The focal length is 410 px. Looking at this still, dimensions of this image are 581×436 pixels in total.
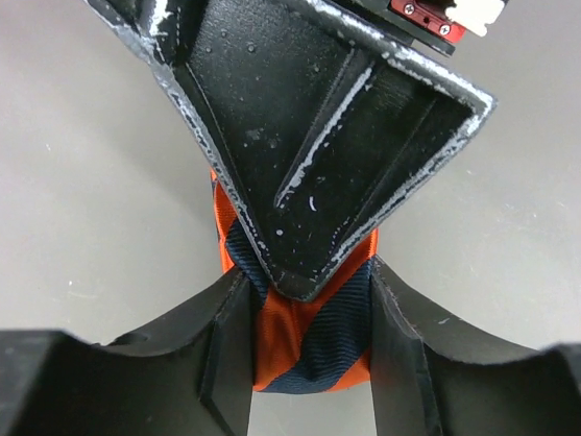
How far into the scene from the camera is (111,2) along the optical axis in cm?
7.2

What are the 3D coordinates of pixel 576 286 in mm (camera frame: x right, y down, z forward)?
(111, 27, 152)

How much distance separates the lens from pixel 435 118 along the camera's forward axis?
0.275ft

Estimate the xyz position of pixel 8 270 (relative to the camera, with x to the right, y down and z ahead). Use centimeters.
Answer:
(-12.6, 2.4, 18.7)

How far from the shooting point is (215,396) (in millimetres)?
80

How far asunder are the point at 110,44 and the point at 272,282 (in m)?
0.140

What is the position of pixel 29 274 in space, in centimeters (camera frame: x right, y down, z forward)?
(-11.6, 2.5, 18.6)

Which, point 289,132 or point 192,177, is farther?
point 192,177

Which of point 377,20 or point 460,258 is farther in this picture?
point 460,258

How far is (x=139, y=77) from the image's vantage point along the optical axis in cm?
18.3

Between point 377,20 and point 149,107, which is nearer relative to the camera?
point 377,20

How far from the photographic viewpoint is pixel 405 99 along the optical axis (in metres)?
0.086

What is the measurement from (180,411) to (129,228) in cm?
13.1

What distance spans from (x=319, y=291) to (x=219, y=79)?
0.069 m

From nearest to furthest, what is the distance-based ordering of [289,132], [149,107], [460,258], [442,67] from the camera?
[442,67] < [289,132] < [460,258] < [149,107]

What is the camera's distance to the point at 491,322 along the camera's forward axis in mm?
156

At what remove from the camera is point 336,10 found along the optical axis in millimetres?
68

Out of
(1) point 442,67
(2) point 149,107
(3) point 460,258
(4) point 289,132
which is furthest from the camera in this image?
(2) point 149,107

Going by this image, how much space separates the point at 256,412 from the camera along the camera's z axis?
168mm

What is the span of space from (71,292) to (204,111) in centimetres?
13.3

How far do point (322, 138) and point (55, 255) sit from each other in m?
0.148

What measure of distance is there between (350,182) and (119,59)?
0.140 metres

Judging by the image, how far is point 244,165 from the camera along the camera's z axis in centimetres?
10.0
